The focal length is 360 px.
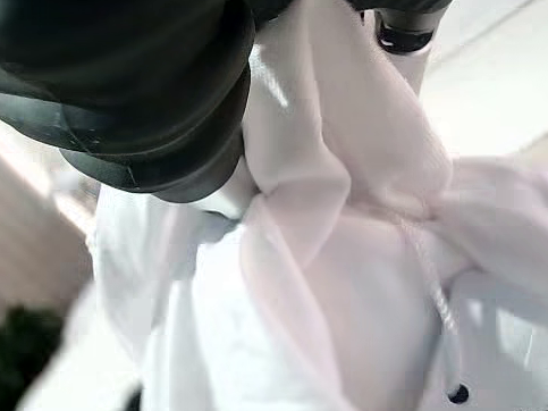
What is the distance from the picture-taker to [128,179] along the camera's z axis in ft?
0.22

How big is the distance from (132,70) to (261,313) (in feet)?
0.22

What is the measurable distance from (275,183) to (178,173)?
0.113ft

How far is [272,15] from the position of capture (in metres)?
0.07

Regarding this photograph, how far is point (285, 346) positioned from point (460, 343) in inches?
2.87

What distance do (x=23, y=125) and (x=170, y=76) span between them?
2.9 cm

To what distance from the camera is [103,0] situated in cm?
3.9

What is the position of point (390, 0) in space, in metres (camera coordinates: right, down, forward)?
(0.024, -0.042, 0.077)

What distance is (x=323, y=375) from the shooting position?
8.9 cm

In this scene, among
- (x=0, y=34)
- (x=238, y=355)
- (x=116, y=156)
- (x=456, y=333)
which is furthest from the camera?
(x=456, y=333)

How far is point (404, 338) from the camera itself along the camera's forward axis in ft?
0.39

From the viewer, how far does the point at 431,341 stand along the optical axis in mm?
126

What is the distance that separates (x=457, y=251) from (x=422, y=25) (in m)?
0.08

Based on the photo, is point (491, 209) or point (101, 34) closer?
point (101, 34)

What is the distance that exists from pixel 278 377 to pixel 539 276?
3.91 inches

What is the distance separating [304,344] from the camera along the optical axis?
0.09m

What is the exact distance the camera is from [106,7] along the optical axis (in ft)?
0.13

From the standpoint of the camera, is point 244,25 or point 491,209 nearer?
point 244,25

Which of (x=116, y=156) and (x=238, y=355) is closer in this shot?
(x=116, y=156)

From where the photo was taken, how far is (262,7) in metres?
0.07

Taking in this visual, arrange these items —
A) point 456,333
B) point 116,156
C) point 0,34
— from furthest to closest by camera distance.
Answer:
point 456,333 > point 116,156 > point 0,34

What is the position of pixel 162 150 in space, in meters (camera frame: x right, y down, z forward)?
(-0.020, -0.010, 0.065)

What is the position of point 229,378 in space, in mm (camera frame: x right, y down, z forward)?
(-12, 47, 95)
